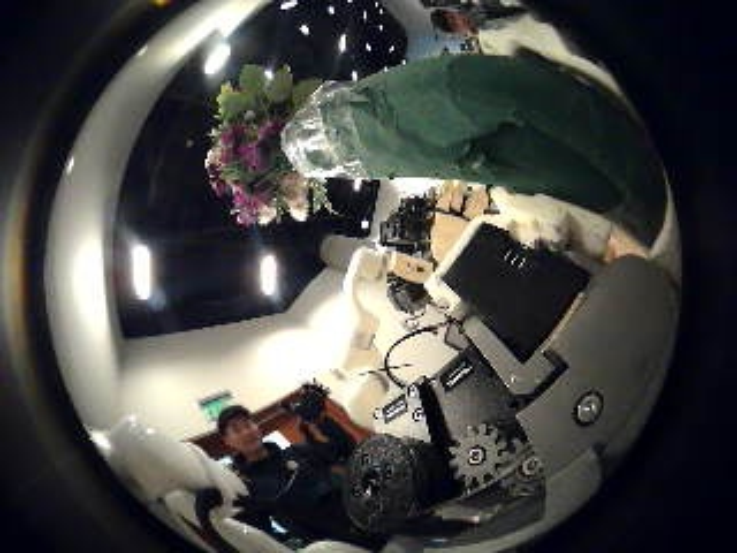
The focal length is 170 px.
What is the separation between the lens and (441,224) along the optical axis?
20.8 centimetres

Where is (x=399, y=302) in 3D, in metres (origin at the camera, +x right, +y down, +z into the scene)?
(0.051, 0.043, 0.237)

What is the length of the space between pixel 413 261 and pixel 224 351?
9.133ft

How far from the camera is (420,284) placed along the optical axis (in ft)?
0.701

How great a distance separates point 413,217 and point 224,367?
8.475 ft

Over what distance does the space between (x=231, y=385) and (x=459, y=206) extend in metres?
2.424

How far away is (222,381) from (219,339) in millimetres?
799

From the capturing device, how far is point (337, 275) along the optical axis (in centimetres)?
361.0

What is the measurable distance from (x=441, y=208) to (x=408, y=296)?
4.85 inches

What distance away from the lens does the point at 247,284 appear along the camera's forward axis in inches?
103.88

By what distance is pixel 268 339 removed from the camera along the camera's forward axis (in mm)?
2229

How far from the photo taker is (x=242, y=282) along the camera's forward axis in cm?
257.3

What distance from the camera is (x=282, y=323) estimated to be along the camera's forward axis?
2.592 m

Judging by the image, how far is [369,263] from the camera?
43.4 centimetres

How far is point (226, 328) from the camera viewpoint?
2.268m

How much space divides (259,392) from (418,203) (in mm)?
2179

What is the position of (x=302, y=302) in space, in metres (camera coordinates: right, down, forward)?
(-1.102, 0.567, 3.079)

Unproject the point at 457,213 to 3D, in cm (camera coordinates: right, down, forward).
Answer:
(13.1, -8.2, 21.8)
